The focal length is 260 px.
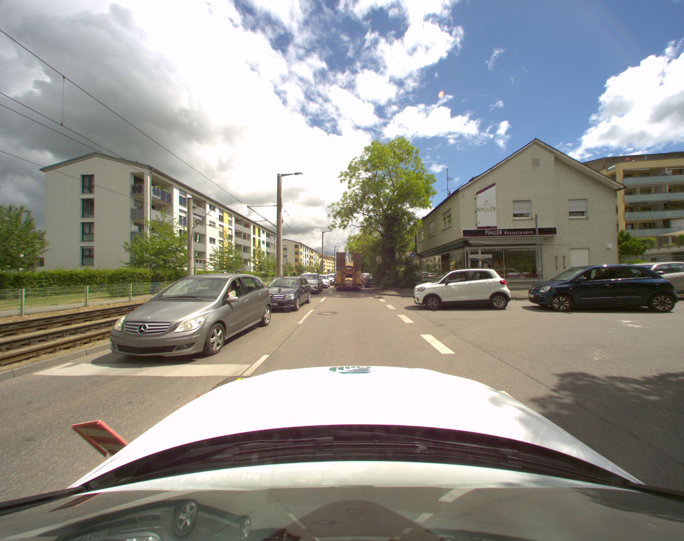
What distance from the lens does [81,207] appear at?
29659 millimetres

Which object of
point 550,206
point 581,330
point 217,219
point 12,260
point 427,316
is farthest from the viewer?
point 217,219

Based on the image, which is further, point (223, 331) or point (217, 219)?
point (217, 219)

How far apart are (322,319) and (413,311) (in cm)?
361

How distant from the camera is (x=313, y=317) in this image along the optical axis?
31.1 feet

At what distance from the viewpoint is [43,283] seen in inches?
752

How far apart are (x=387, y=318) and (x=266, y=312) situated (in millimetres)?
3900

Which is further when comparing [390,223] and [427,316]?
[390,223]

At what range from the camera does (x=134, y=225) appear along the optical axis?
100 ft

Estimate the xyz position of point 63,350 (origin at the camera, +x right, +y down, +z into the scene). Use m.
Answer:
(-6.54, 1.86, 5.91)

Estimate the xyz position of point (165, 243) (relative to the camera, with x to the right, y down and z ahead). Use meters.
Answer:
(-16.83, -2.37, 23.82)

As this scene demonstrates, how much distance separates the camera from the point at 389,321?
26.1 feet

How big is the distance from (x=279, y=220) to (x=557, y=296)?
18.1 meters

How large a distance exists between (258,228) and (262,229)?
2.59 metres

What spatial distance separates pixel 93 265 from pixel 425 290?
3718 cm

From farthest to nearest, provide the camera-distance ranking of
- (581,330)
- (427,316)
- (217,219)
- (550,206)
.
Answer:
(217,219)
(550,206)
(427,316)
(581,330)

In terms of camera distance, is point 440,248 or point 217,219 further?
point 217,219

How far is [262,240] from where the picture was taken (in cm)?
6536

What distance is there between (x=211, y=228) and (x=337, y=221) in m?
25.7

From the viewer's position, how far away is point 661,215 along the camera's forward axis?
130ft

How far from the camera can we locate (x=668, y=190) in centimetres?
4019

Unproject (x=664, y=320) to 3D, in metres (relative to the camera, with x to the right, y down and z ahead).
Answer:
(8.21, 1.32, 6.61)

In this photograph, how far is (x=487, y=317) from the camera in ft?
26.7
